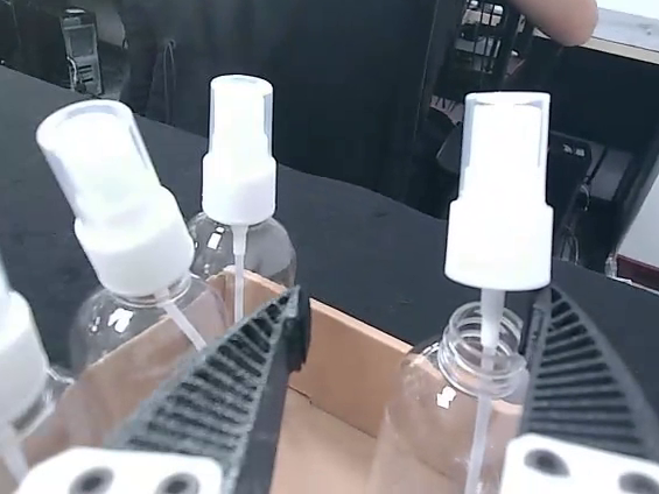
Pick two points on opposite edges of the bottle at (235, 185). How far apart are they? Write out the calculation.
Physical span ~ 6.1 cm
Endpoints: (224, 76), (244, 268)
Apparent span = sqrt((244 - 224)**2 + (268 - 76)**2) = 193 px
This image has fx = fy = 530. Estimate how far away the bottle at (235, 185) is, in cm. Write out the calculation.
Depth = focal length * physical span / apparent span = 530 * 6.1 / 193 = 16.8 cm
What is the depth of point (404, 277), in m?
0.29
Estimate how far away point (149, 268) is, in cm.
12.3
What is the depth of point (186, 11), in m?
0.47
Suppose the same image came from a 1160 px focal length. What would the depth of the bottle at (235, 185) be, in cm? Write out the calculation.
Depth = focal length * physical span / apparent span = 1160 * 6.1 / 193 = 36.7 cm
